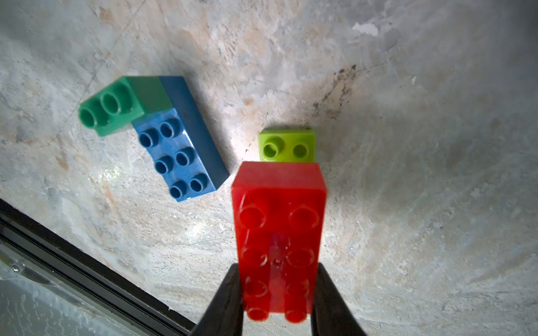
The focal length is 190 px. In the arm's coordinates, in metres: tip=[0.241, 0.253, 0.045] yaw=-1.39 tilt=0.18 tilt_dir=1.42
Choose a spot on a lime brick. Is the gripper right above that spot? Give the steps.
Lime brick: pixel (286, 146)
Where the gripper would land: (273, 274)
Offset right in the picture: about 0.001 m
Offset up in the picture: about 0.053 m
Picture right, in the arm's axes = (cos(yaw), sin(yaw)) = (cos(-1.39), sin(-1.39)) = (0.180, -0.984)
Picture up, in the arm's axes = (-sin(yaw), cos(yaw)) = (0.984, 0.180)
Move = offset right * picture right + offset up * picture up = 0.001 * (0.180, -0.984) + 0.053 * (0.984, 0.180) = (0.052, 0.009) m
Goal = tip + move = (0.241, 0.253) + (0.052, 0.009) = (0.293, 0.262) m
Length of the move = sqrt(0.052^2 + 0.009^2) = 0.053 m
Lined up (within 0.02 m)? 0.053 >= 0.02, so no
